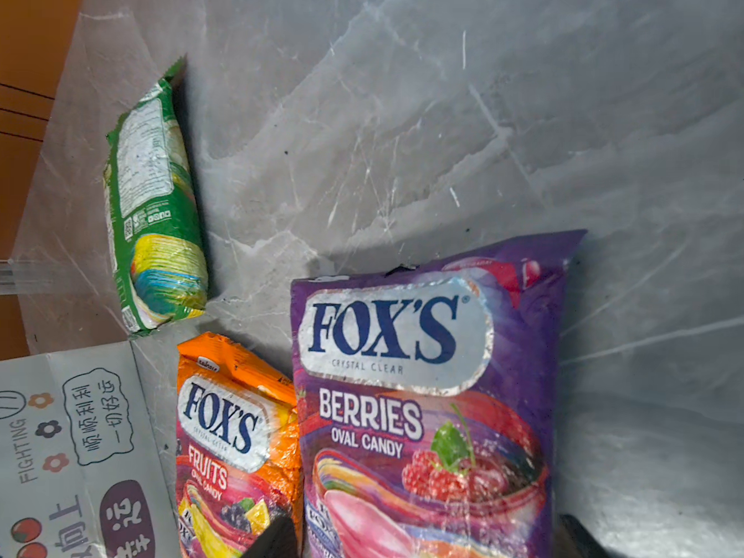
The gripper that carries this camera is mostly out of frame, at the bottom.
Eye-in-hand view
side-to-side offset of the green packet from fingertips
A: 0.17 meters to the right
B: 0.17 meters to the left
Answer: B
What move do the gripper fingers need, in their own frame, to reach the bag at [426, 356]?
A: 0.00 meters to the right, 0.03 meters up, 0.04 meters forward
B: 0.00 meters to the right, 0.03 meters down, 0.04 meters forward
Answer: A
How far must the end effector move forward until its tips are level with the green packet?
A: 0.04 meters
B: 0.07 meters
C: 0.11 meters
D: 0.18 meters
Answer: D
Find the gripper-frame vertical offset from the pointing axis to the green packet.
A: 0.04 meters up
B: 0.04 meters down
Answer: A
